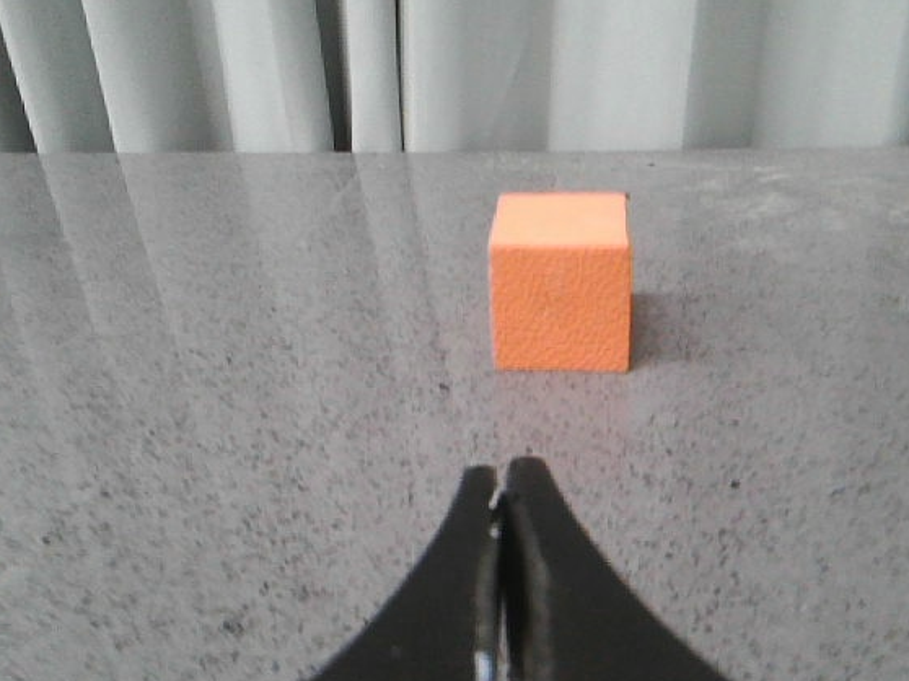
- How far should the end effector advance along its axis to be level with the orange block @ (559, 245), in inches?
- about 8.5 inches
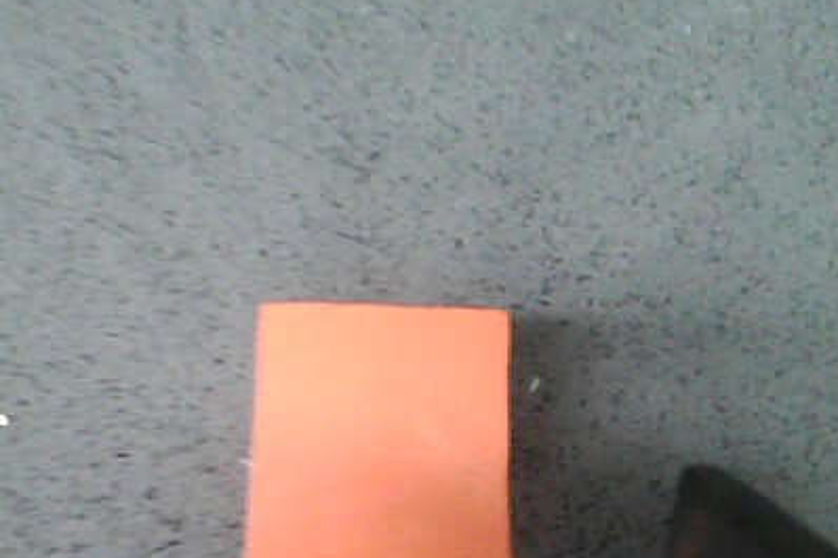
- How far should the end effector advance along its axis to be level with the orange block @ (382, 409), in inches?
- about 4.4 inches
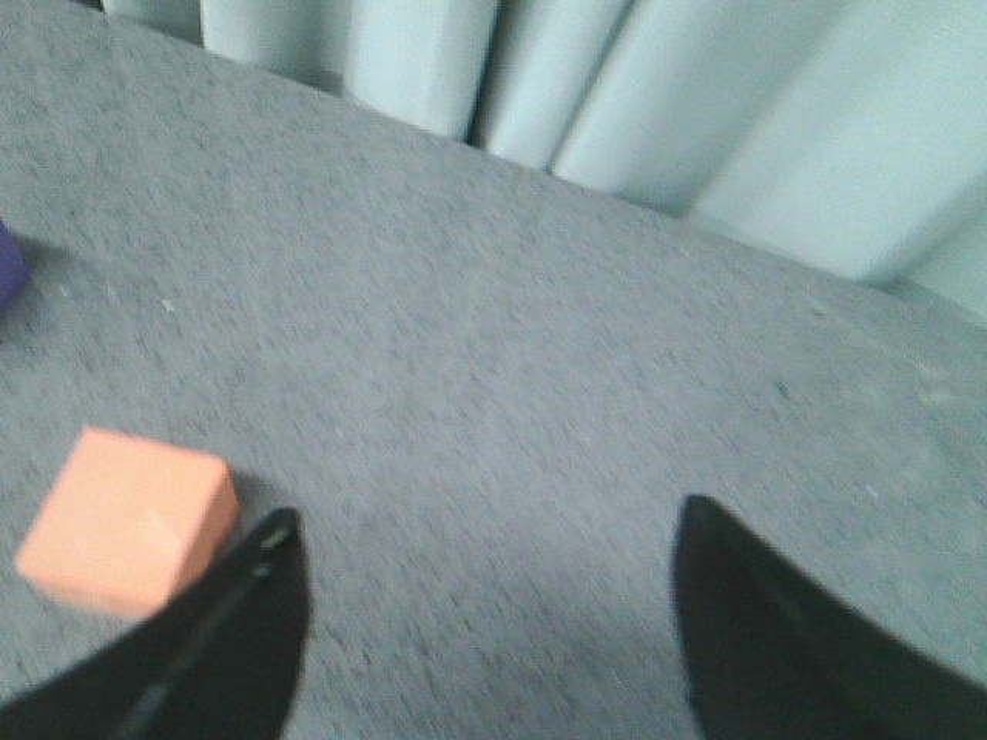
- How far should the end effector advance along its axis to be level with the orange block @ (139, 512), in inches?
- about 6.1 inches
